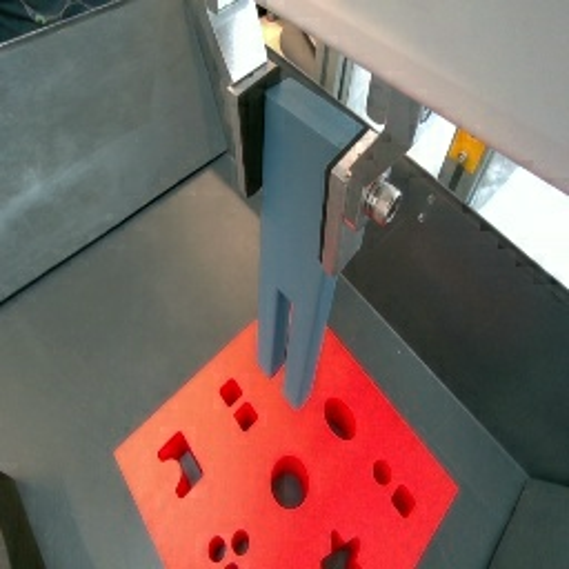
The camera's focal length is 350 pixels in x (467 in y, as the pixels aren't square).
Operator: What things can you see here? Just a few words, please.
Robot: Gripper jaws, blue-grey forked peg, red board with holes, grey panels
Operator: Tell me the distance between the camera and the surface at (472, 98). Roughly is fine. Spell it out.
Robot: Seven centimetres.
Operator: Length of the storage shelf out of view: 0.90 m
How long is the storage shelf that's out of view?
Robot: The storage shelf is 0.90 m long.
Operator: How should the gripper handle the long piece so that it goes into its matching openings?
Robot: Keep a firm grip, line its two prongs up with the matching pair of holes, and lower it gently.
Operator: Looking at this photo, what's the depth of the peg seen at (290, 267)? Roughly is fine. Spell it out.
Robot: Sixteen centimetres.
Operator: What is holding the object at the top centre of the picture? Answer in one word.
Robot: Gripper
